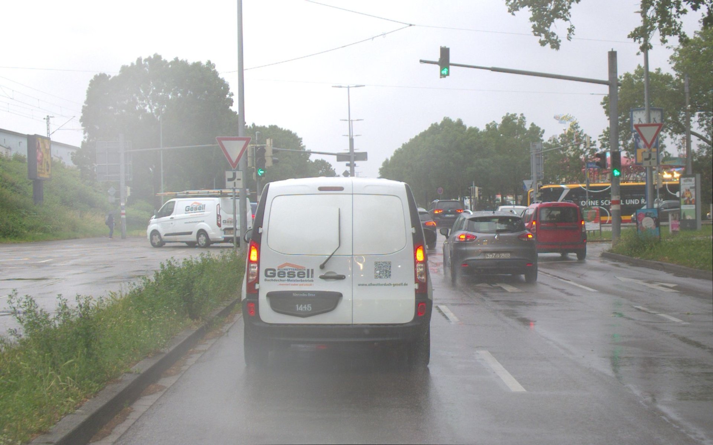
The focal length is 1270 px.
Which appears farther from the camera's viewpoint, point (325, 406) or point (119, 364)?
point (325, 406)

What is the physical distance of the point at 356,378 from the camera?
11102 mm

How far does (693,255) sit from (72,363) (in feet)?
77.7

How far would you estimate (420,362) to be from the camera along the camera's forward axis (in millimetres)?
11123

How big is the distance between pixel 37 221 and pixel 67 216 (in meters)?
3.37

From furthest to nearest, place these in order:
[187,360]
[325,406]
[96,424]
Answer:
1. [187,360]
2. [325,406]
3. [96,424]

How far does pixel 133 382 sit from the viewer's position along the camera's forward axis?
32.4 feet

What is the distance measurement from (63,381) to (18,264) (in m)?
28.9

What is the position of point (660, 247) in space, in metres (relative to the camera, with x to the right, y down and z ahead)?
(7.99, 0.75, 33.18)

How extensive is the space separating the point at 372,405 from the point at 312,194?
189 centimetres

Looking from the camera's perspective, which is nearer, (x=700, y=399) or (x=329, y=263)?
(x=329, y=263)

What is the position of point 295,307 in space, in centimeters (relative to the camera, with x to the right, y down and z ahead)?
(-51, 78, 1105)

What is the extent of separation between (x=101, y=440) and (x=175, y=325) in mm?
4951

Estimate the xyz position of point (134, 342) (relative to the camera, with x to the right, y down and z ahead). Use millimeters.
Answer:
(-2088, 1183, 12106)

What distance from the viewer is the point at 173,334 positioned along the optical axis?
11.8 meters

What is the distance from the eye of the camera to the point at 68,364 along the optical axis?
965 cm

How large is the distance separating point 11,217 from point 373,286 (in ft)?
209

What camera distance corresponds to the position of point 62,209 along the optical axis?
256ft

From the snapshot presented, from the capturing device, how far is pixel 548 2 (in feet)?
101

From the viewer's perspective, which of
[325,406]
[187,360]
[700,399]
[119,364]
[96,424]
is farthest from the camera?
[700,399]

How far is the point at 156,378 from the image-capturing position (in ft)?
34.5

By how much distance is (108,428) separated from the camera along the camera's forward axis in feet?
27.2

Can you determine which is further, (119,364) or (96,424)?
(119,364)
